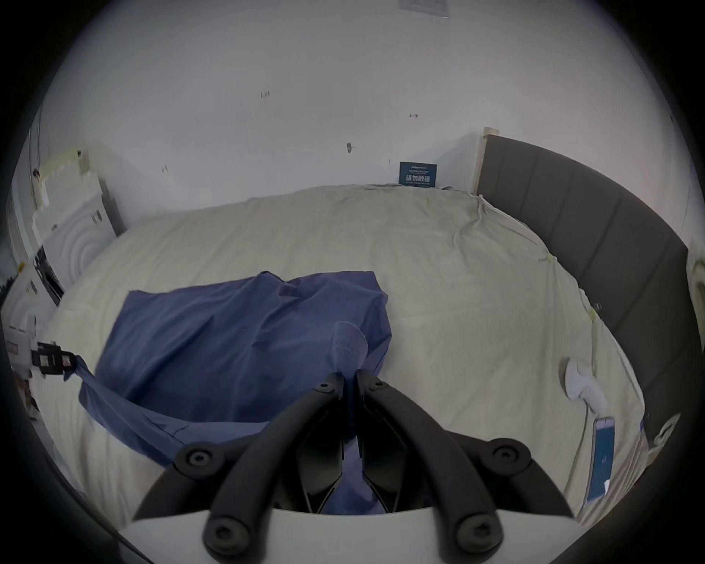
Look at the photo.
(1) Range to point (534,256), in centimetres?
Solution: Point (534,256) sits about 41 centimetres away.
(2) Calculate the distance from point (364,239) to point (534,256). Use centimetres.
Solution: I'd say 45 centimetres.
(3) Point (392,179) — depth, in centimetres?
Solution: It's roughly 86 centimetres from the lens.
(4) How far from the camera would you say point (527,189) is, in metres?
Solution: Estimated at 0.47 metres.
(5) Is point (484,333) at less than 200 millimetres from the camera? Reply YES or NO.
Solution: NO
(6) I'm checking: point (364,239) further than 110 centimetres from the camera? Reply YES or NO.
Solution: NO
